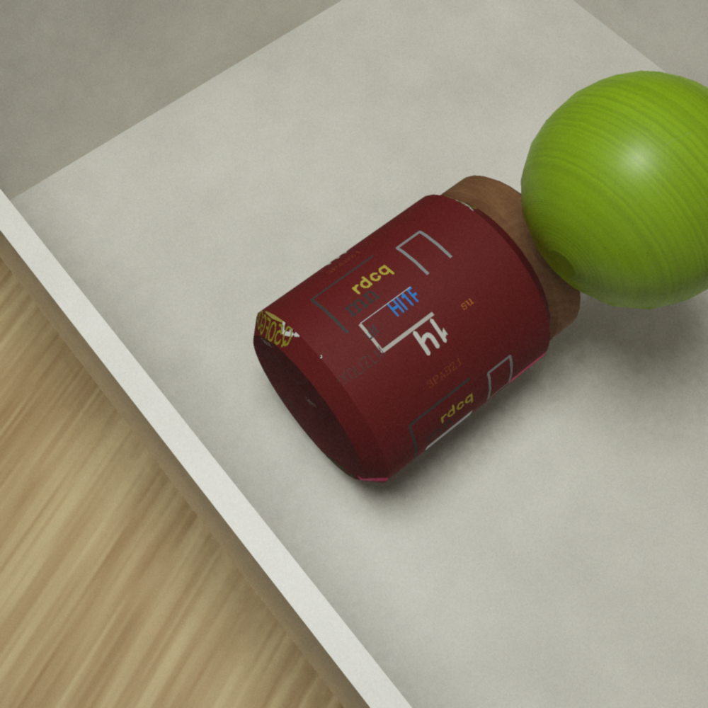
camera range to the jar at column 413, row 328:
291mm
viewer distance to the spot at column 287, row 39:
441mm
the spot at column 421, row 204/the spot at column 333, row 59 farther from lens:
the spot at column 333, row 59
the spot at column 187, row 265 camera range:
386mm
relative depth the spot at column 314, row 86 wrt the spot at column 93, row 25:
65mm
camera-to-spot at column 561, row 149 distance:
262mm
